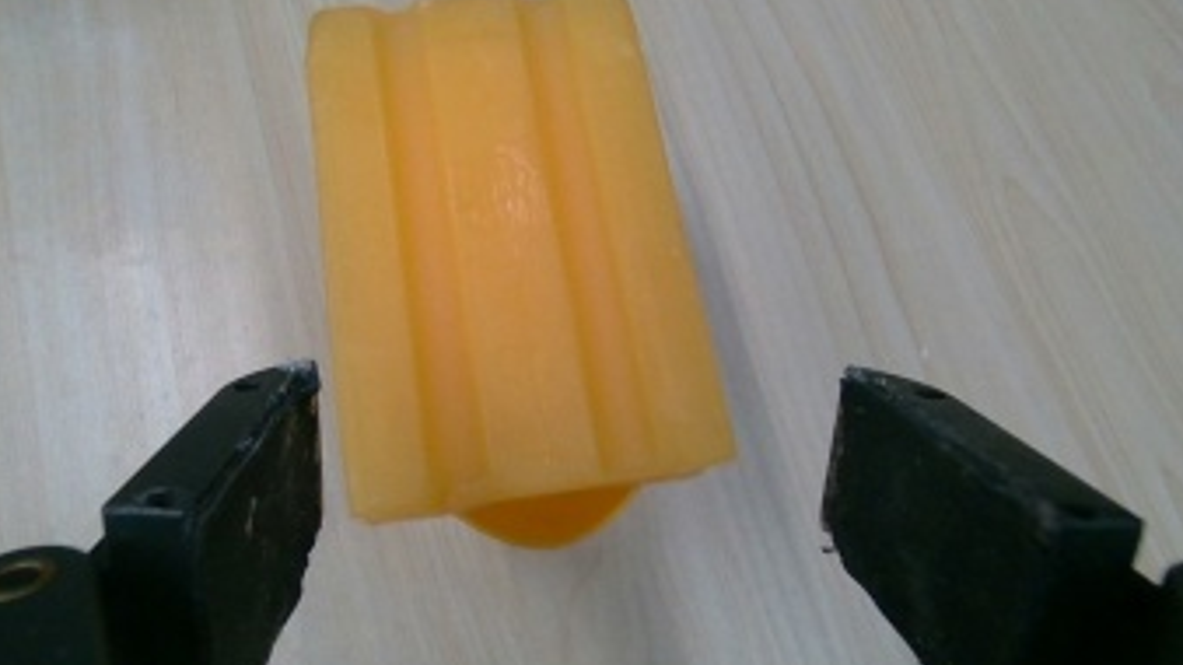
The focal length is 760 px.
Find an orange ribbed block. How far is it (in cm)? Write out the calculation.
Location: (530, 379)
Endpoints: (330, 291), (688, 247)
Size in the image = √((688 - 330)² + (291 - 247)²) = 361 px
True size ≈ 6.9 cm
Depth = focal length × true size / size in the image = 760 × 6.9 / 361 = 14.5 cm
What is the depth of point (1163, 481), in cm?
22.6
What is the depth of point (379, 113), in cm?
15.2
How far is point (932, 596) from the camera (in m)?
0.079
